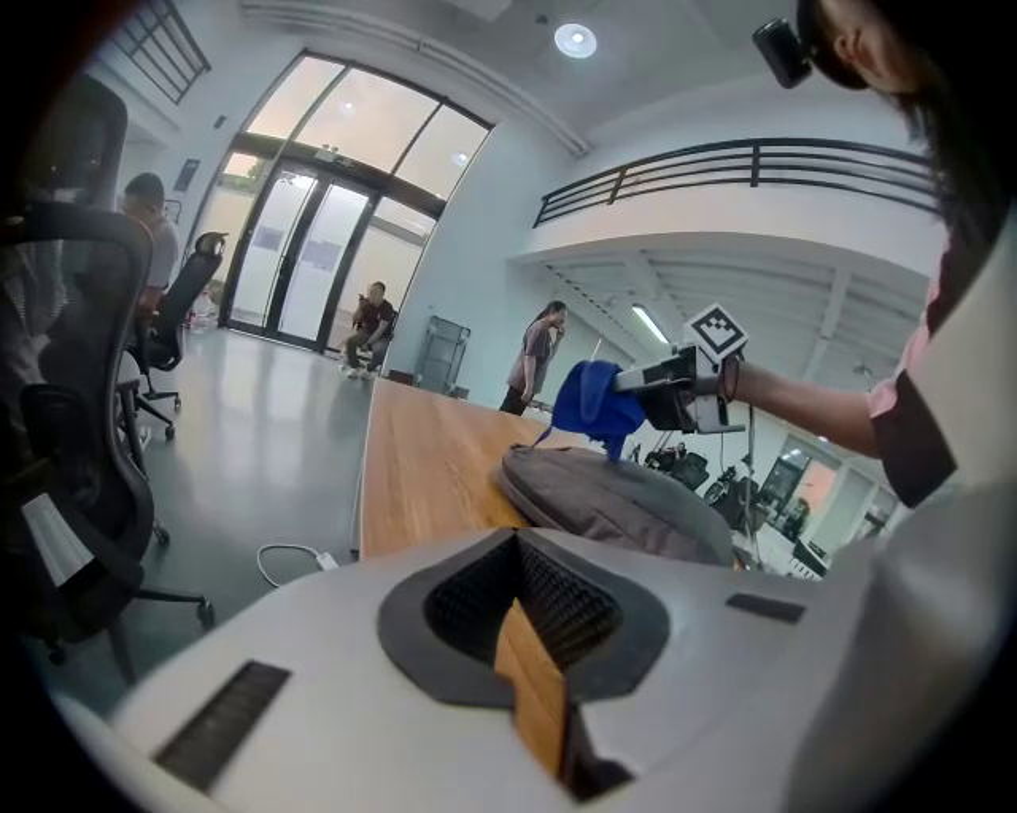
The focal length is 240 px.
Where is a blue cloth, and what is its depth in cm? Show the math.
Pixel: (588, 407)
Edge pixels: (557, 395), (636, 429)
Apparent size = √((636 - 557)² + (429 - 395)²) = 86 px
Actual size ≈ 11.6 cm
Distance from the camera = focal length × actual size / apparent size = 240 × 11.6 / 86 = 32.4 cm
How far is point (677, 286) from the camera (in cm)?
239.0
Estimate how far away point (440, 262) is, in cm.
315.2
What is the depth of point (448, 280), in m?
3.290
